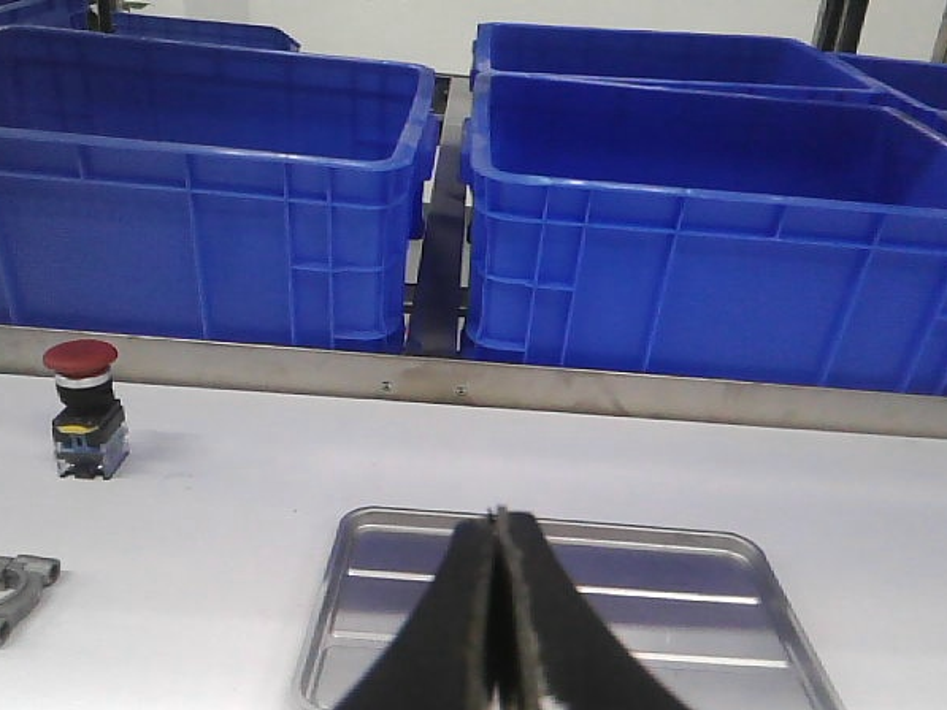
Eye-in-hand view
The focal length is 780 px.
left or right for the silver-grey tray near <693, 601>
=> right
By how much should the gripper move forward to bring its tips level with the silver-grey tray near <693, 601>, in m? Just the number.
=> 0.241
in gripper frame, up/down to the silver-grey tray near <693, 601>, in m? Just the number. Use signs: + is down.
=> 0.188
